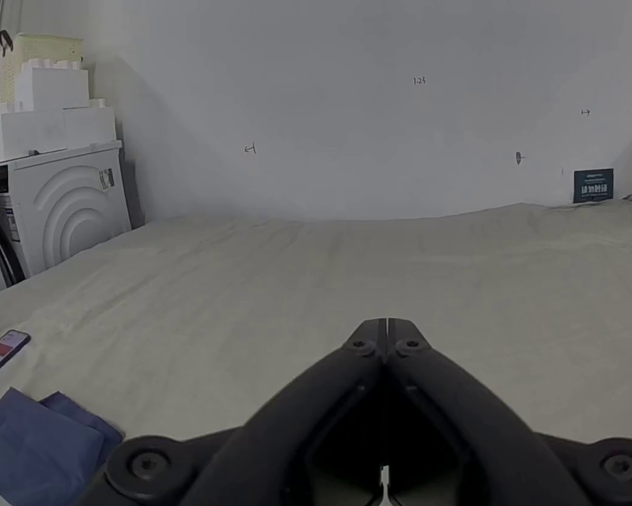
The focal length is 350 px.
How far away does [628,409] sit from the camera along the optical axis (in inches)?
10.69

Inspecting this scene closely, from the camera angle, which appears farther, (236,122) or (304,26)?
(236,122)

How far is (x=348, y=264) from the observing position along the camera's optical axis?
79.9cm

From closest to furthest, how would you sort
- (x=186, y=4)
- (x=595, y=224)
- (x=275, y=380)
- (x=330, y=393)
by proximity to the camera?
(x=330, y=393), (x=275, y=380), (x=595, y=224), (x=186, y=4)

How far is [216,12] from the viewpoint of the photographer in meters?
1.088

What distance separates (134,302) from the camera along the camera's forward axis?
69.9 centimetres

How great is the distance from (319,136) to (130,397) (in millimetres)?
989

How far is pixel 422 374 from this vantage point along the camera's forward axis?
83mm

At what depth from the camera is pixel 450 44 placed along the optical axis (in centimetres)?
91.7

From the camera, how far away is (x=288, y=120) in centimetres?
117.0

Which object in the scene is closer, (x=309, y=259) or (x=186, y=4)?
(x=309, y=259)

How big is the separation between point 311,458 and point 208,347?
0.530 m

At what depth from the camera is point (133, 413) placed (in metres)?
0.411

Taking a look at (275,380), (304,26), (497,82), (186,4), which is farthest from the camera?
(186,4)

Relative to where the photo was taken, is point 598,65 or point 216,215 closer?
point 598,65

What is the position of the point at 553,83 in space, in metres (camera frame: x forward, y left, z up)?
(0.862, -0.791, 0.545)

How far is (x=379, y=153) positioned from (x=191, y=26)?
0.924 metres

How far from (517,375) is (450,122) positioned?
0.890 metres

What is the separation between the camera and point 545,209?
0.940m

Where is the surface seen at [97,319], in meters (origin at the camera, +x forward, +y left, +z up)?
(0.632, 0.450, -0.156)

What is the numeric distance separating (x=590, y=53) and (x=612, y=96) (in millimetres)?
180

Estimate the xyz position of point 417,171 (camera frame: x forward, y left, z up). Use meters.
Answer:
(1.111, -0.344, 0.274)

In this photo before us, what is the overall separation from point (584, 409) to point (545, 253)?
0.460m
